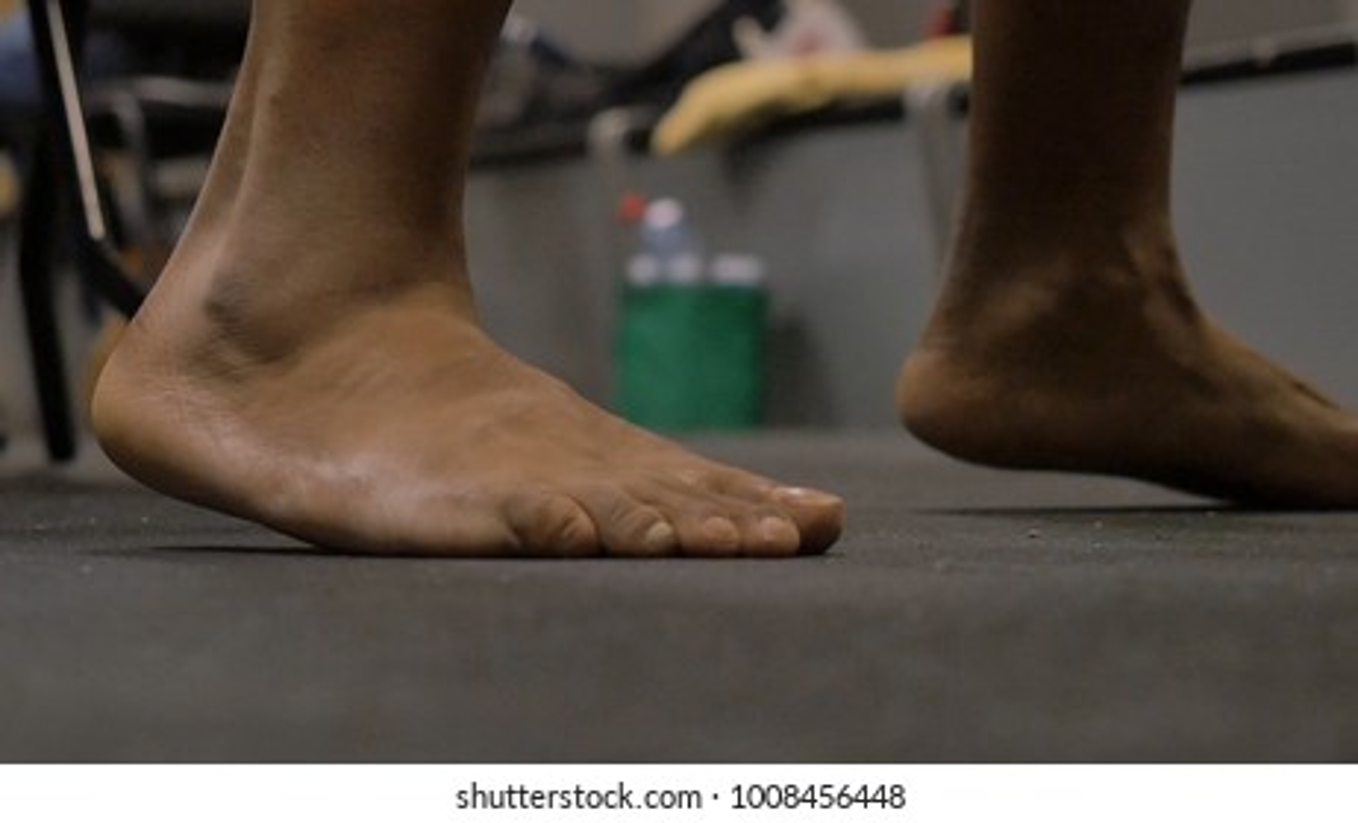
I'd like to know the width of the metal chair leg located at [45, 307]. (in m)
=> 0.02 m
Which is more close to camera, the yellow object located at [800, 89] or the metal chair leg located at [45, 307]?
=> the metal chair leg
